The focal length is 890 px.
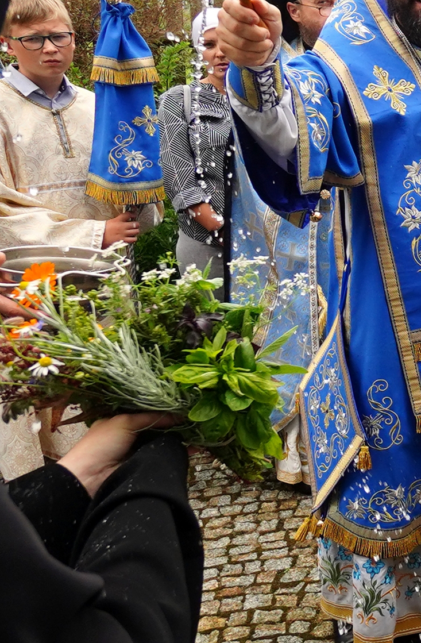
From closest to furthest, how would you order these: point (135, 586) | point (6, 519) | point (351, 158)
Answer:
point (6, 519) < point (135, 586) < point (351, 158)

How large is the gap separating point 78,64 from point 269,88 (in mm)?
6454

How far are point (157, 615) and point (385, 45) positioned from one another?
89.4 inches

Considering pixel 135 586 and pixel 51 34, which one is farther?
pixel 51 34

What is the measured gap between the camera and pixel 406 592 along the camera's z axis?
3186mm

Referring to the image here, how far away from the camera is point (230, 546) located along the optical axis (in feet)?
13.4

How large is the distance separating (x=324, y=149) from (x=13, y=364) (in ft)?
4.43

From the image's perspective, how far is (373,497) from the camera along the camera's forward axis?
118 inches

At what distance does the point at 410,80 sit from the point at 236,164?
6.12 feet

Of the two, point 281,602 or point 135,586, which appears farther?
point 281,602

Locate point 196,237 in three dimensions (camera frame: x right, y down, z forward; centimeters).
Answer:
(-7, -46, 481)

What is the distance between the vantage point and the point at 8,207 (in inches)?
132

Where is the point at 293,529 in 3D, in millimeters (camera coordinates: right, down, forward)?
(382, 944, 4181)

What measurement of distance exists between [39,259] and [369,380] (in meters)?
1.14

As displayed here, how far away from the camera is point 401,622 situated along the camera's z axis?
3172mm

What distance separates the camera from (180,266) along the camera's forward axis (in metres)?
4.99

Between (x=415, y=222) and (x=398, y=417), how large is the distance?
2.09 feet

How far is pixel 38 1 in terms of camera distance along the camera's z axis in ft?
11.3

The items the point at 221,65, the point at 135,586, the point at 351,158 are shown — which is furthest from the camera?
the point at 221,65

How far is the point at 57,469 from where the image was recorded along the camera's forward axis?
58.6 inches

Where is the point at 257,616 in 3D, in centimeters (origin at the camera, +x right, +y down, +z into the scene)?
(18, 110, 347)

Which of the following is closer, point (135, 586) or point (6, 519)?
point (6, 519)

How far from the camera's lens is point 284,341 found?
167 cm
